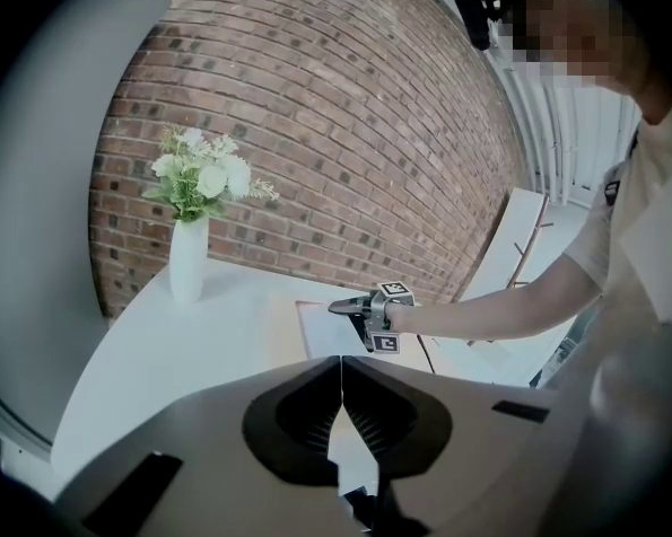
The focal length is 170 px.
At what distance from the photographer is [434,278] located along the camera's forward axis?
1046mm

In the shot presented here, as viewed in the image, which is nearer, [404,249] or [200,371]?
[200,371]

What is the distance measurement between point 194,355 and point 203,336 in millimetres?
46

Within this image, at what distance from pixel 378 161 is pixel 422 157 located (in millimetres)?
244

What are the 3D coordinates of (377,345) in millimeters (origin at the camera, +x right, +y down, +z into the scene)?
(82, 153, 313)

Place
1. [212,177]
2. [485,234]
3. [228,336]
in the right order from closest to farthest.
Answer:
[212,177] < [228,336] < [485,234]

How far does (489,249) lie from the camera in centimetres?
108.7

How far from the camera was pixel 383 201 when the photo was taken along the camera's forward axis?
66.1 cm

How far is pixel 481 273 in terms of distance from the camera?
3.662 feet

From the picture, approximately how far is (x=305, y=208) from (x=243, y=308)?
1.226 feet

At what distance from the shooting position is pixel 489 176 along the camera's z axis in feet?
2.80

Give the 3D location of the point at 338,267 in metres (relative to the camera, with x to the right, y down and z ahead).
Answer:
(0.009, -0.002, 0.720)

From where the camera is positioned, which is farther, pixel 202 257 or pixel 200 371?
pixel 202 257

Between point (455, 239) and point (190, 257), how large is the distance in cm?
127.5

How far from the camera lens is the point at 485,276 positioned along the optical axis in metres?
1.09

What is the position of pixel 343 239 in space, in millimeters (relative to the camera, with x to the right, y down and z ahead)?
(31, -115, 673)

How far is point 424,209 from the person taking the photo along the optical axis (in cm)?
75.7

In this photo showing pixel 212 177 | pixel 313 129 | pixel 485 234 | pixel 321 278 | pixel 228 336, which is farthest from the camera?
pixel 485 234

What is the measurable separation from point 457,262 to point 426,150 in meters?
0.83

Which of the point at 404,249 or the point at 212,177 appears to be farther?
the point at 404,249

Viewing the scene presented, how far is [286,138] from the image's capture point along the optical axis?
0.44m

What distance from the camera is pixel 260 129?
1.317 ft

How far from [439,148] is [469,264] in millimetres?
976
